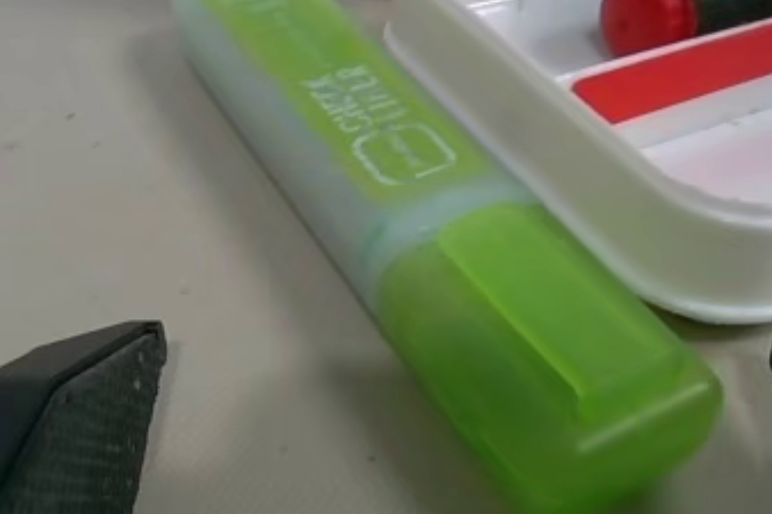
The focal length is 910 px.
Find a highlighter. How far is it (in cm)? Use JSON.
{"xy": [439, 272], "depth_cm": 10.6}
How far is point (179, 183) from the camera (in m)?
0.14
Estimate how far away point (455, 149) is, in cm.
12.1
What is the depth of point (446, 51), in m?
0.14
